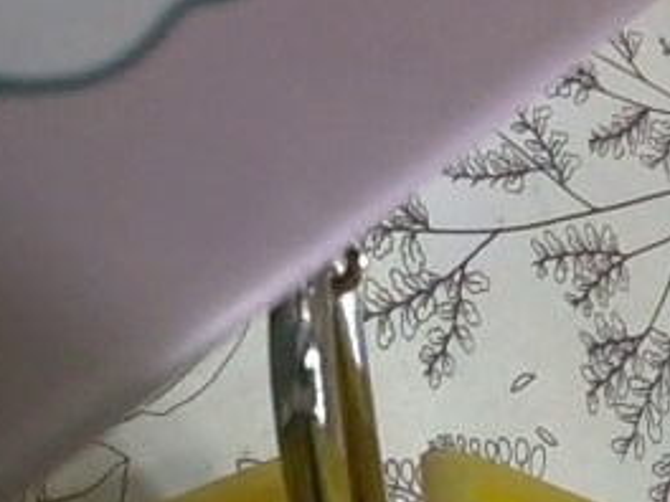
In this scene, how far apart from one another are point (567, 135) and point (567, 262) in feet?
0.068

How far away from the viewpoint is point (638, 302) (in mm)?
153

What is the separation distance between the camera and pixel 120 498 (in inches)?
4.18

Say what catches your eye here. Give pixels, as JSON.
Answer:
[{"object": "shackle", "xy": [323, 406]}]

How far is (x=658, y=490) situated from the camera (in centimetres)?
14.6

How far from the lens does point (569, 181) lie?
152 mm

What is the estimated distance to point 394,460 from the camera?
12.5 cm

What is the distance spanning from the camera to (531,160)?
14.9 cm

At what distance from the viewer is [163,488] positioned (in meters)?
0.109

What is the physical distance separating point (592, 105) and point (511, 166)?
23mm

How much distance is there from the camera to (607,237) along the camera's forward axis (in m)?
0.153

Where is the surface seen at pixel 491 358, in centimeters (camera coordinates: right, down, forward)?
(2.1, 1.4, 13.6)

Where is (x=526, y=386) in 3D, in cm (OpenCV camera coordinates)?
(2.6, 1.8, 13.8)
